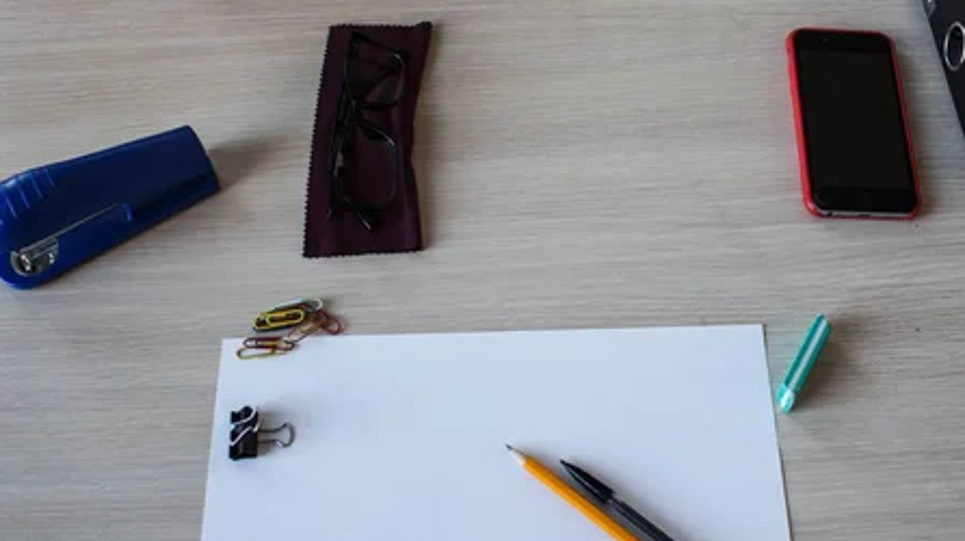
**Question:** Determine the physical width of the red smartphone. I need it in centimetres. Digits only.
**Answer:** 6.5

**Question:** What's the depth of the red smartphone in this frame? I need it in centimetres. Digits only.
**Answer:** 84.7

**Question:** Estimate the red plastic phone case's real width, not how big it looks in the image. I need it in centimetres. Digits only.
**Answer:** 6.7

